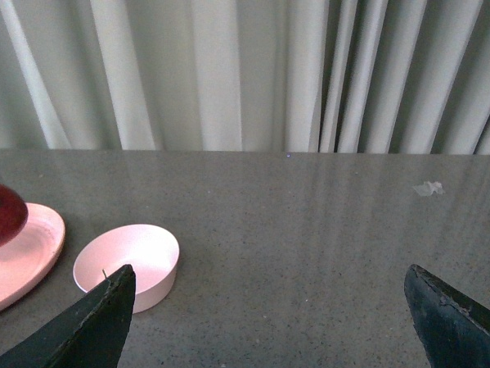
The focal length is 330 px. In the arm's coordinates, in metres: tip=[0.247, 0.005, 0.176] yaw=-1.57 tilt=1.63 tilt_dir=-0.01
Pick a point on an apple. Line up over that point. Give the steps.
Apple: pixel (3, 209)
Where the gripper would land: below the image
Error right in the image: about -0.307 m
Error up in the image: about 0.272 m
Image right, in the arm's axes = (cos(yaw), sin(yaw)) = (cos(-1.57), sin(-1.57)) = (0.001, -1.000)
Image up, in the arm's axes = (-sin(yaw), cos(yaw)) = (1.000, 0.001)
Move = error right * image right + error up * image up = -0.307 * (0.001, -1.000) + 0.272 * (1.000, 0.001) = (0.272, 0.307) m
New position = tip + move = (0.247, 0.005) + (0.272, 0.307) = (0.519, 0.312) m
Length of the move = sqrt(0.272^2 + 0.307^2) = 0.410 m
Lined up before the move (within 0.02 m)? 0.410 >= 0.02, so no
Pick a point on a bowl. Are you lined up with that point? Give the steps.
Bowl: pixel (146, 246)
Where the gripper would land: below the image
Error right in the image: about -0.144 m
Error up in the image: about 0.283 m
Image right, in the arm's axes = (cos(yaw), sin(yaw)) = (cos(-1.57), sin(-1.57)) = (0.001, -1.000)
Image up, in the arm's axes = (-sin(yaw), cos(yaw)) = (1.000, 0.001)
Move = error right * image right + error up * image up = -0.144 * (0.001, -1.000) + 0.283 * (1.000, 0.001) = (0.283, 0.144) m
New position = tip + move = (0.247, 0.005) + (0.283, 0.144) = (0.530, 0.149) m
Length of the move = sqrt(0.283^2 + 0.144^2) = 0.318 m
Lined up (within 0.02 m)? 0.318 >= 0.02, so no
